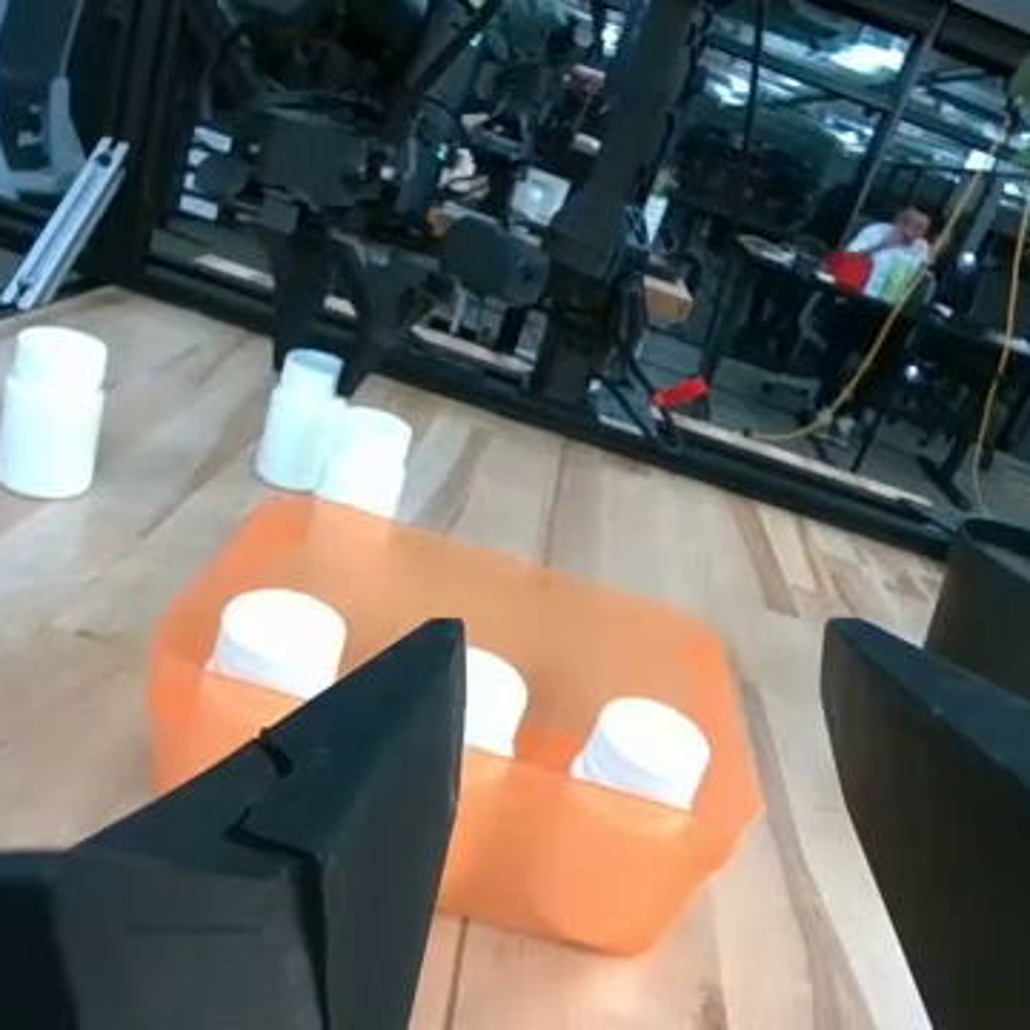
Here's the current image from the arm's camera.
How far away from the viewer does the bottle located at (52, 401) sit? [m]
The bottle located at (52, 401) appears at a camera distance of 0.403m.
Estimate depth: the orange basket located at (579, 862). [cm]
The distance from the camera to the orange basket located at (579, 862) is 27.8cm.
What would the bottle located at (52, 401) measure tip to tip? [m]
The overall length of the bottle located at (52, 401) works out to 0.076m.
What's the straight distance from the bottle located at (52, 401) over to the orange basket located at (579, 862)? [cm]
As the crow flies, the bottle located at (52, 401) to the orange basket located at (579, 862) is 30.3cm.
